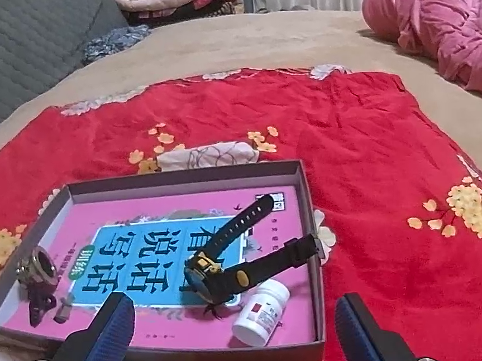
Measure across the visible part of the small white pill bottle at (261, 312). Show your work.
Actual span ~ 2.7 cm
Edge pixels: (246, 303), (278, 323)
Apparent span = sqrt((278 - 246)**2 + (323 - 303)**2) = 38 px
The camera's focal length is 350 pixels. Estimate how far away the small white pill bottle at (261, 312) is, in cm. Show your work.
Distance = focal length * actual span / apparent span = 350 * 2.7 / 38 = 24.9 cm
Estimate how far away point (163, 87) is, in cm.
69.9
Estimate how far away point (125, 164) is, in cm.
48.1
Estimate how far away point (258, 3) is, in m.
2.43
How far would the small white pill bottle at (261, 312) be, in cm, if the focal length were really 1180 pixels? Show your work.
Distance = focal length * actual span / apparent span = 1180 * 2.7 / 38 = 83.8 cm
